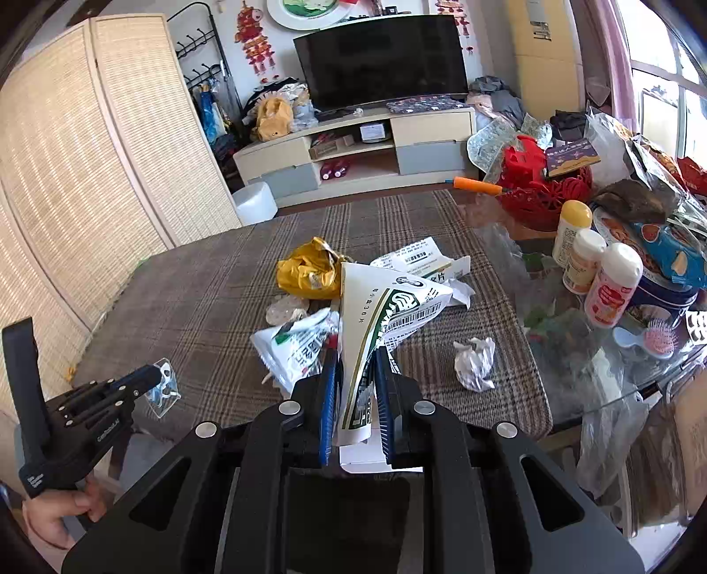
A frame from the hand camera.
Relative to the crumpled paper ball at (475, 361), the crumpled yellow bag at (309, 269) is further back by 11 centimetres.
Ranking the point at (473, 395) and the red basket at (543, 194) by depth, the farther comes out as the red basket at (543, 194).
The real-world distance between the point at (473, 395) and the crumpled paper ball at (475, 361) is approximately 4 centimetres.
For the point at (538, 232) versus the point at (431, 426), the deeper object is the point at (538, 232).
